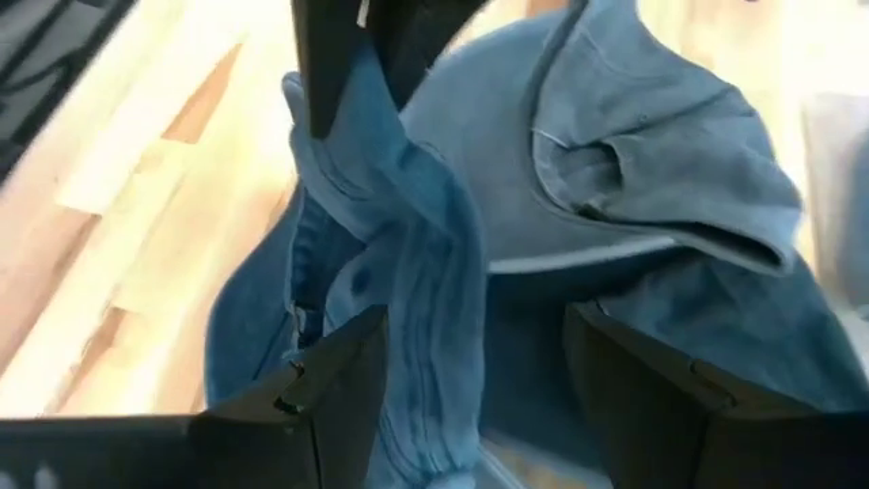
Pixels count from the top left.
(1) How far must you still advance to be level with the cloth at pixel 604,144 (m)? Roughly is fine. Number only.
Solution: 0.19
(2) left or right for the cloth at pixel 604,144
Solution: right
